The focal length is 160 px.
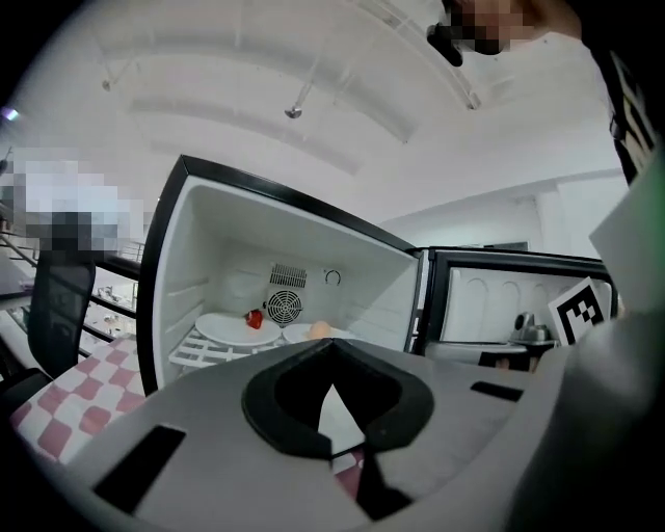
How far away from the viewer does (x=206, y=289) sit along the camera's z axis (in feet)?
0.831

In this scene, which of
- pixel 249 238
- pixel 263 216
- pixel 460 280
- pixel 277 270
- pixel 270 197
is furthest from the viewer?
pixel 277 270

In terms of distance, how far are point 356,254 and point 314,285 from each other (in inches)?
6.23

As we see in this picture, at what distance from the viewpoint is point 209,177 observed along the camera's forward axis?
11.9 cm

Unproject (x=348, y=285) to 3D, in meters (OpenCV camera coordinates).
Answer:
(0.046, 0.059, 0.437)

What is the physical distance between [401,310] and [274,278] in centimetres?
28.0

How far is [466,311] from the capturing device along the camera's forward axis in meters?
0.204

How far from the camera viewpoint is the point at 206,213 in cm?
16.8

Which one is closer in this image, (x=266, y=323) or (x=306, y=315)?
(x=266, y=323)

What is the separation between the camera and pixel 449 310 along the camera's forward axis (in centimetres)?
22.0

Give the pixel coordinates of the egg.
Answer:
[320, 330]

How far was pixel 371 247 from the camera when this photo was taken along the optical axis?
0.798 feet

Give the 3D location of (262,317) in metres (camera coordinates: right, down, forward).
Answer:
(-0.136, 0.103, 0.282)

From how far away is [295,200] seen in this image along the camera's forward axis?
165 millimetres

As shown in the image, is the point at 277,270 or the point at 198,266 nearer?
the point at 198,266

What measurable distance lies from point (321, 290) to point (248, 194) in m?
0.304

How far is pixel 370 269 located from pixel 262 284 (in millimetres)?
253

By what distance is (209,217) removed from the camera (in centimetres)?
18.1
